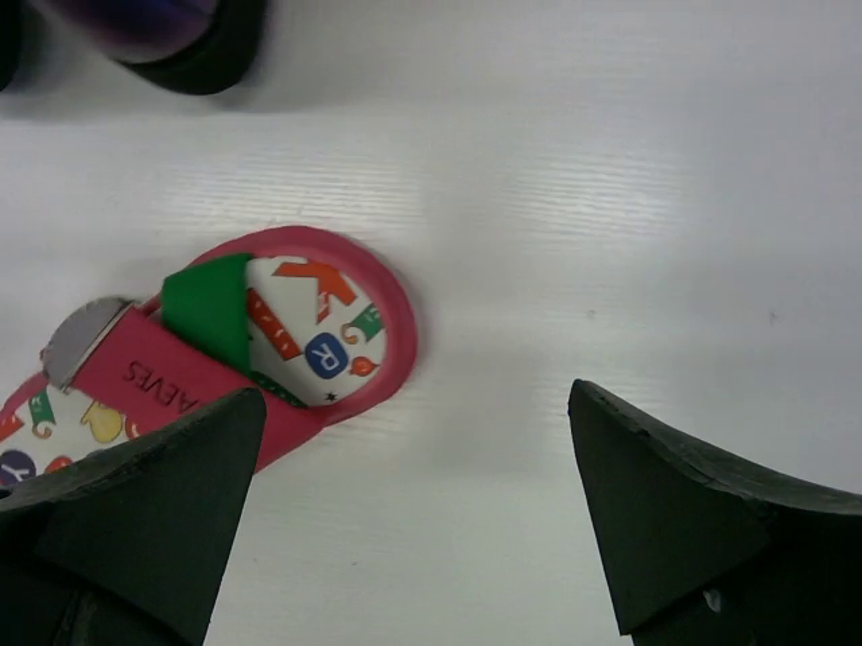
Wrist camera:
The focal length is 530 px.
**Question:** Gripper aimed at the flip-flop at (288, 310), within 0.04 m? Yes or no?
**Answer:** no

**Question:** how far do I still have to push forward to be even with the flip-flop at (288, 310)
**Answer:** around 0.098 m

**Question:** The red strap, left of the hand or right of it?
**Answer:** left

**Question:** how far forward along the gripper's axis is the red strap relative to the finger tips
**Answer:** around 0.055 m

